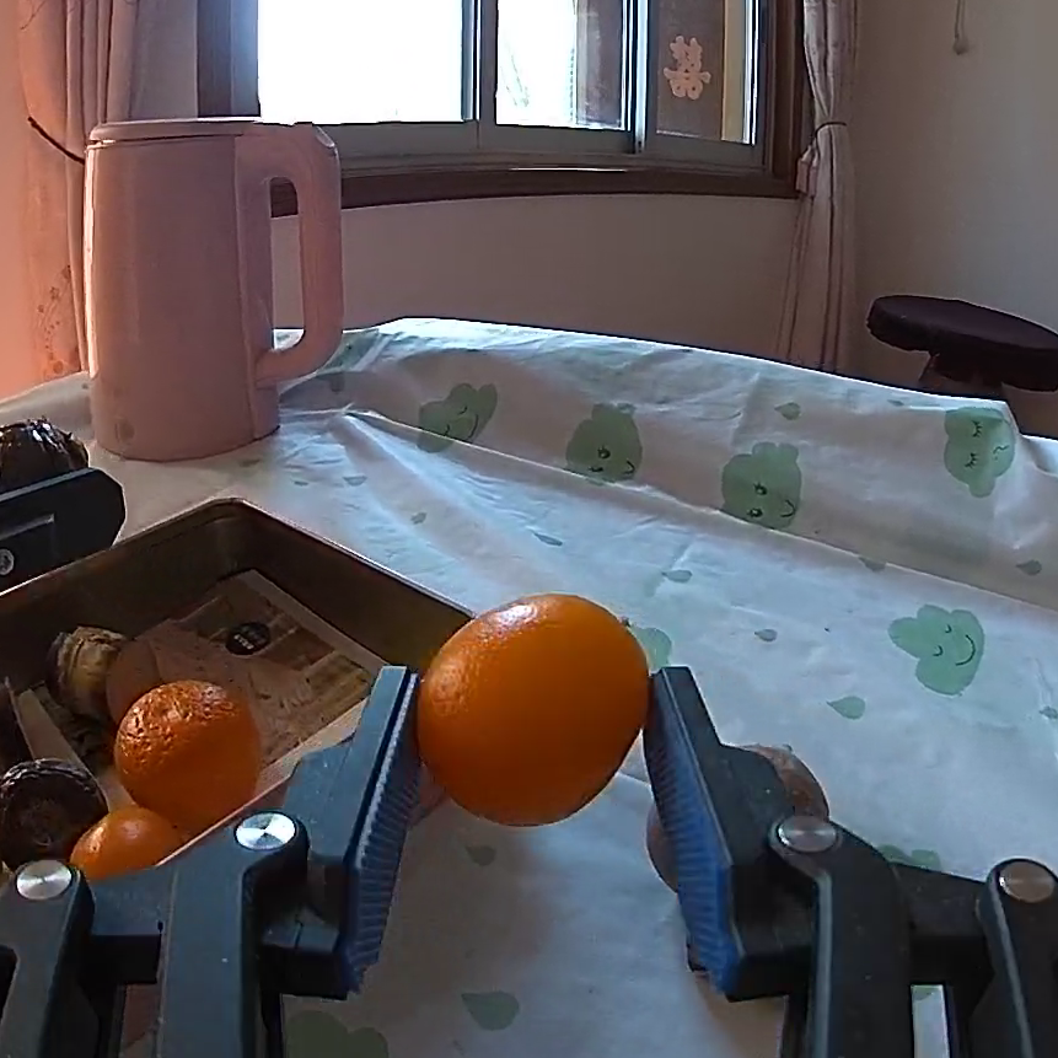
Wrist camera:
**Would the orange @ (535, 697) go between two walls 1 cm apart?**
no

